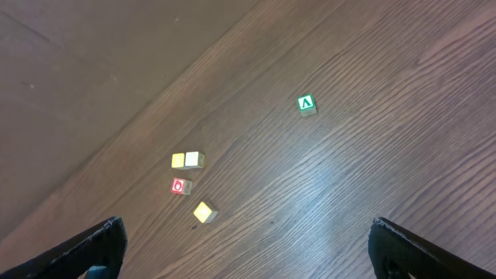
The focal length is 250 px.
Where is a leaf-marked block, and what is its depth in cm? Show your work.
Location: (307, 107)
Endpoints: (304, 95), (309, 114)
Size in the image = √((309 - 304)² + (114 - 95)²) = 20 px
Physical size ≈ 3.8 cm
Distance = focal length × physical size / size in the image = 250 × 3.8 / 20 = 47.5 cm
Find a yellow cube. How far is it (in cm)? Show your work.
Location: (205, 212)
Endpoints: (198, 219), (212, 205)
Size in the image = √((212 - 198)² + (219 - 205)²) = 20 px
Physical size ≈ 3.8 cm
Distance = focal length × physical size / size in the image = 250 × 3.8 / 20 = 47.5 cm
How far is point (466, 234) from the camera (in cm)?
36.1
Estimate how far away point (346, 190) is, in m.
0.436
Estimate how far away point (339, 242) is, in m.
0.418
